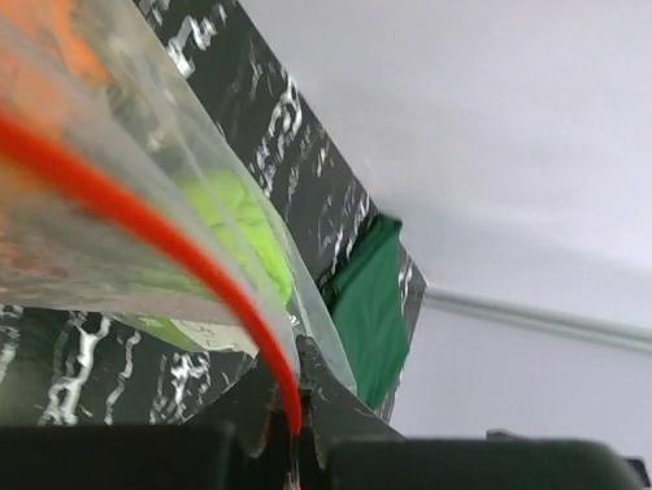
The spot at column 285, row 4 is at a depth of 15.0 inches.
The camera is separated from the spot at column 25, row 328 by 10.7 inches.
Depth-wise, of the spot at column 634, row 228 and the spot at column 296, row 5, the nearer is the spot at column 296, row 5.
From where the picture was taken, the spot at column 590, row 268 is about 26.5 inches away.
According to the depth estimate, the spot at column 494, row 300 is 37.4 inches from the camera.
